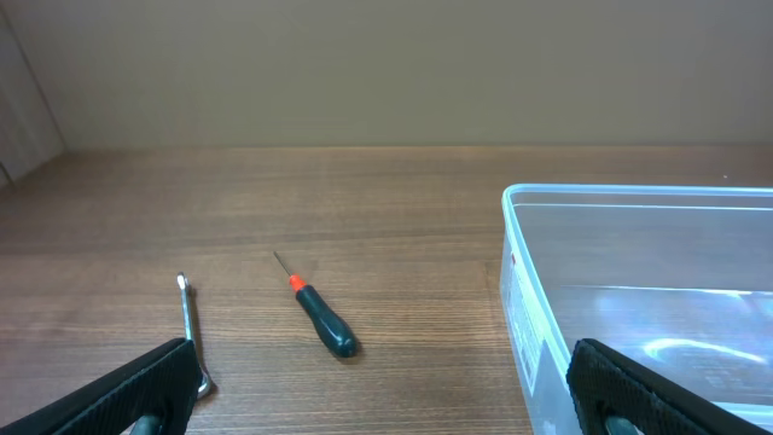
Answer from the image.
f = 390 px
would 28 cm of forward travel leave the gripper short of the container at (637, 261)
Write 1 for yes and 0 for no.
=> 0
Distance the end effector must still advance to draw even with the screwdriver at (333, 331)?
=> About 15.7 cm.
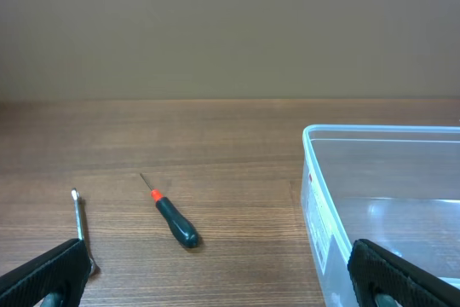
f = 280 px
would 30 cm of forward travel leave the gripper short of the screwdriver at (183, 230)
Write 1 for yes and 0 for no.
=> 0
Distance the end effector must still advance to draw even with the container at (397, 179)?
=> About 21.1 cm.
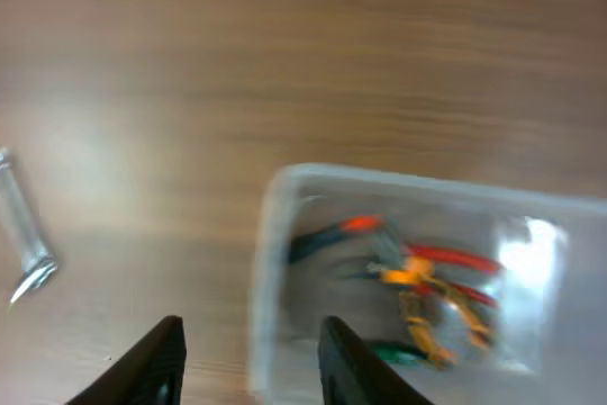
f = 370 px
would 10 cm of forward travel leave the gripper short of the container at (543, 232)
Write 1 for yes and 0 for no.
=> 1
